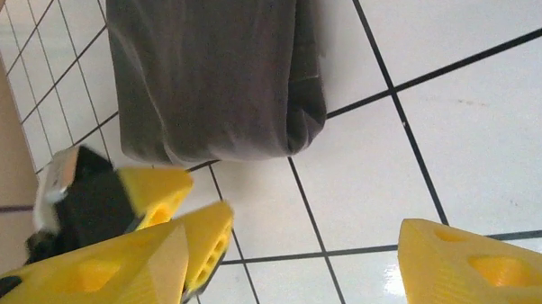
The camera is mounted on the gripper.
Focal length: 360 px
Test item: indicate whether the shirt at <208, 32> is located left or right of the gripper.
left
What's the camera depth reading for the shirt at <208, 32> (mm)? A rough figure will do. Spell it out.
two hundred ninety-two millimetres
